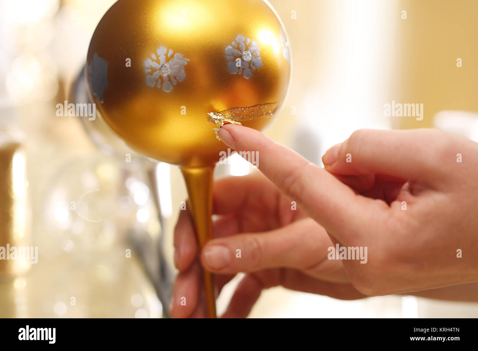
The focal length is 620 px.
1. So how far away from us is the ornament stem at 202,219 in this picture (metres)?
It's about 0.293 metres away.
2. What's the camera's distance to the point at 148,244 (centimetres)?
37.5 centimetres or so.
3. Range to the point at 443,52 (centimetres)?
I'd estimate 42.4 centimetres.
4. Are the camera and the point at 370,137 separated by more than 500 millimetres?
Nope.
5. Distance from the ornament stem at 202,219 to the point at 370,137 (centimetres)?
Estimated: 9.9 centimetres.
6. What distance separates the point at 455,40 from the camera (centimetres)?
Close to 42.2 centimetres.
